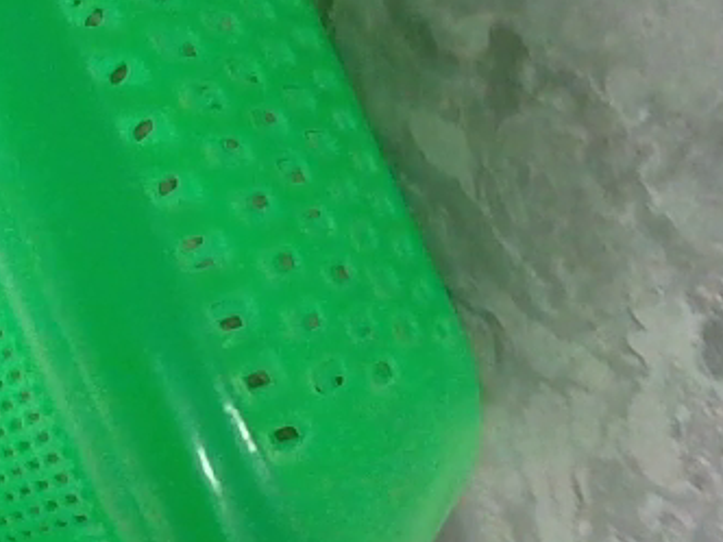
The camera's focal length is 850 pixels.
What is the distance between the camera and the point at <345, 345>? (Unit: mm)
118 mm
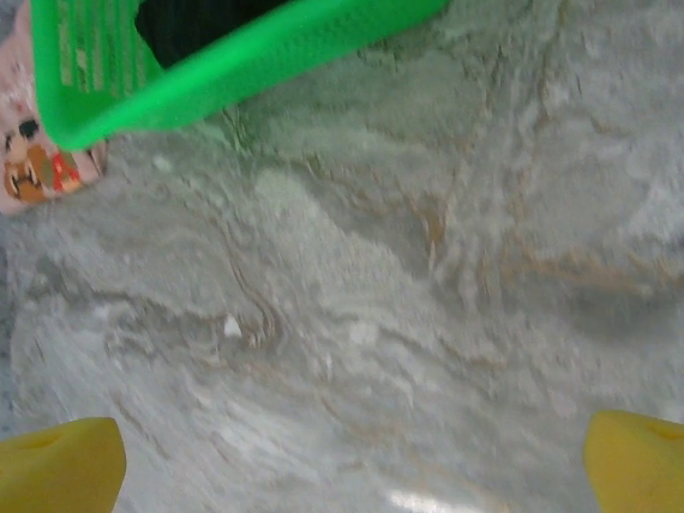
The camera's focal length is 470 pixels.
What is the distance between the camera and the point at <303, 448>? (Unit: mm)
340 mm
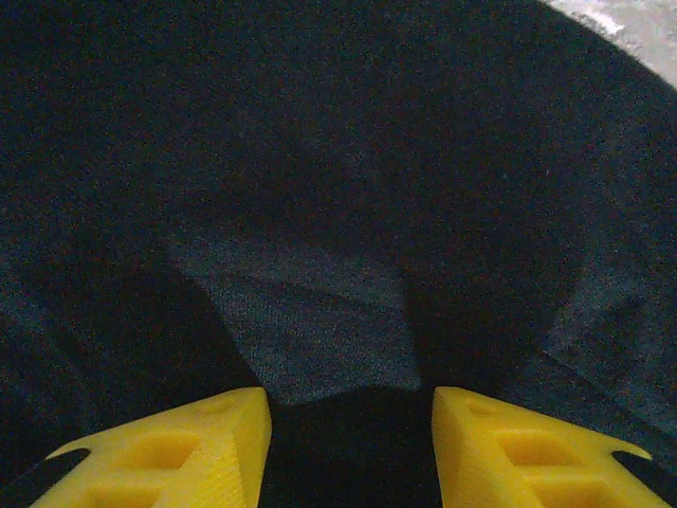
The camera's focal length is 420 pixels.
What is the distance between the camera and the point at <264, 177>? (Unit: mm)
85 mm
